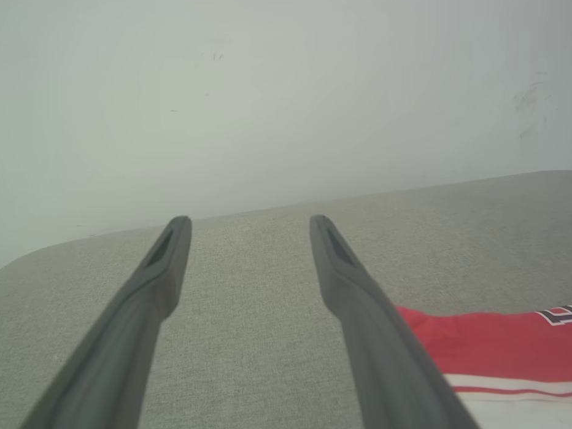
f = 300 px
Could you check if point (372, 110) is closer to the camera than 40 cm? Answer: no
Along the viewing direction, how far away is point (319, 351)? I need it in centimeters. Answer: 25.8 cm
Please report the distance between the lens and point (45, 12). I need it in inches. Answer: 18.7 in
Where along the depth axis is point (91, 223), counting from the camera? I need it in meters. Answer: 0.670 m
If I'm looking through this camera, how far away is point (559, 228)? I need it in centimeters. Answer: 40.0 cm
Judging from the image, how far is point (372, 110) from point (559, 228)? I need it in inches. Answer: 15.9 in
